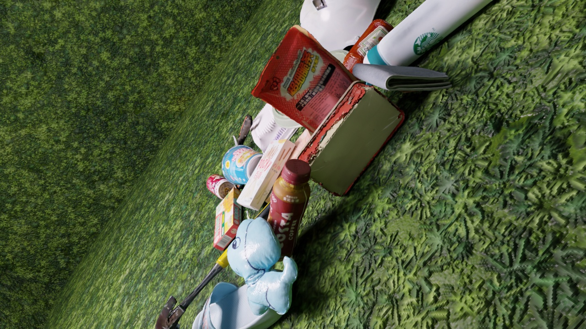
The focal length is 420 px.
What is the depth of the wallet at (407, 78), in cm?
62.7
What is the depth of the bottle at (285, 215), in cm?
64.8
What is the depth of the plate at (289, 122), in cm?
92.0
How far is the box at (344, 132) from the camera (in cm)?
65.1
